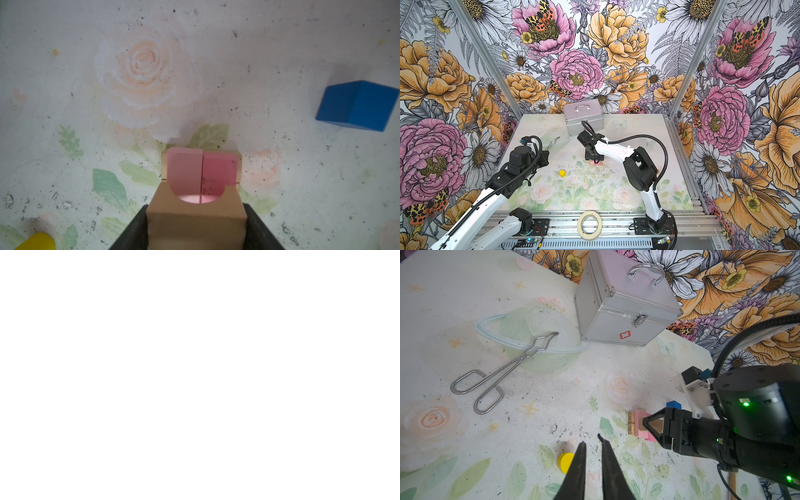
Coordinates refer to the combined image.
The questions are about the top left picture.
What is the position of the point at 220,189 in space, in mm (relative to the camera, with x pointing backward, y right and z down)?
(-115, 20, 44)

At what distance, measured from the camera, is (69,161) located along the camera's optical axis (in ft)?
0.49

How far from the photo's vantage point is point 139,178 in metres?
0.15

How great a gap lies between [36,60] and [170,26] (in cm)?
13.4

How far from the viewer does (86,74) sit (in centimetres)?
13.7

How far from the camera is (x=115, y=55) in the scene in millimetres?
133

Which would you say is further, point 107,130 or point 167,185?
point 107,130

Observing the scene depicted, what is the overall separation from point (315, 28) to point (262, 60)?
0.05 metres

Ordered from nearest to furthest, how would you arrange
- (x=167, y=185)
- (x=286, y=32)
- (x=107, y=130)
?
1. (x=167, y=185)
2. (x=286, y=32)
3. (x=107, y=130)

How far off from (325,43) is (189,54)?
121mm

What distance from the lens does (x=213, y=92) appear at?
13.4 cm

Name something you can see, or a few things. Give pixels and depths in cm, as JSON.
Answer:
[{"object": "blue block", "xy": [355, 106], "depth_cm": 10.4}, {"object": "notched tan block", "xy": [196, 223], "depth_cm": 8.1}]

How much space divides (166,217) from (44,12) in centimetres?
20.0

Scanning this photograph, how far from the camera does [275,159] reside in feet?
0.46

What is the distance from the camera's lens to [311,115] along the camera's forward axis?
0.13 metres

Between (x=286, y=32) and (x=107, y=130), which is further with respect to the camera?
(x=107, y=130)

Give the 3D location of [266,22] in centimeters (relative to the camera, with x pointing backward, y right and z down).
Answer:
(-12.4, 6.3, -9.1)

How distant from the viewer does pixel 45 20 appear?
13.1 cm
